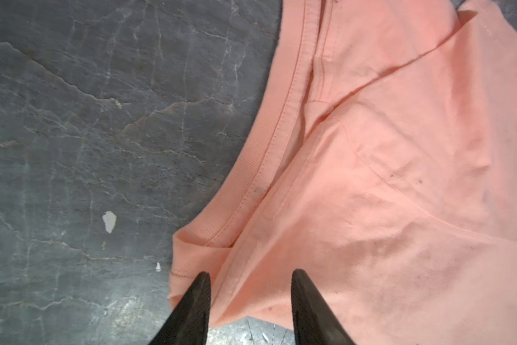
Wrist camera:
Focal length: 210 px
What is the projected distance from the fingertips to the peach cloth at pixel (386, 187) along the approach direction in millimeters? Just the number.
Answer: 53
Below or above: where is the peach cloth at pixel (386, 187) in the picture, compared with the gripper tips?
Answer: above
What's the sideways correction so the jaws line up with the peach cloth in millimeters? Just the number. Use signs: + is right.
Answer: +89
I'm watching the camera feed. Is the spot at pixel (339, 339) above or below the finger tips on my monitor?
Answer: below
